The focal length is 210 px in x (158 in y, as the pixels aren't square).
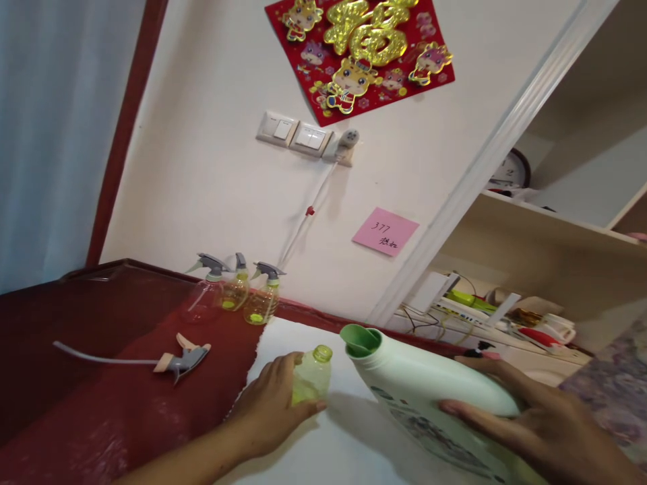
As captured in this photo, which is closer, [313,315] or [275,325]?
[275,325]

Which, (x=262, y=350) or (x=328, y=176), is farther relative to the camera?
(x=328, y=176)

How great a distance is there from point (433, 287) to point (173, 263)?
2.643ft

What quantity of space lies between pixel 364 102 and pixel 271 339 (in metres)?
0.75

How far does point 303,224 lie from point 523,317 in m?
1.20

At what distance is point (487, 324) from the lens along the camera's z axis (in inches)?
31.06

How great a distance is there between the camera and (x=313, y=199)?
21.98 inches

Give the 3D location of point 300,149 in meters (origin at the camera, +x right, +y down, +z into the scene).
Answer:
(-0.057, -0.305, 0.520)

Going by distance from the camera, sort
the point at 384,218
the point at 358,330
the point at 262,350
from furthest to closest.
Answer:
the point at 384,218 → the point at 262,350 → the point at 358,330

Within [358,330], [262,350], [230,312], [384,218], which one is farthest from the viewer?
[384,218]

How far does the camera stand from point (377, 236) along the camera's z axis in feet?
1.98

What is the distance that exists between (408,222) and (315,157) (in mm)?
337

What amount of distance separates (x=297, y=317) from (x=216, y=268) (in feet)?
1.03

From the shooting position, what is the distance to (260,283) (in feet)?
2.08

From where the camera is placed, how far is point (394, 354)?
24.8 cm

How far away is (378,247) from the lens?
0.61 metres

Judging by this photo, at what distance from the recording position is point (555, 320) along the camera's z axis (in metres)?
0.92

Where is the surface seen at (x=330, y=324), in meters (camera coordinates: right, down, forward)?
(0.019, 0.314, 0.616)

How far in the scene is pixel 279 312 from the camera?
59.8cm

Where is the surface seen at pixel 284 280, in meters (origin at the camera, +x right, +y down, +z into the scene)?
(-0.118, 0.148, 0.618)

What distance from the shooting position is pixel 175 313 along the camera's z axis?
45.0 cm

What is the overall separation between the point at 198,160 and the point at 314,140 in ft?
1.00

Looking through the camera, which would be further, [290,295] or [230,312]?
[290,295]
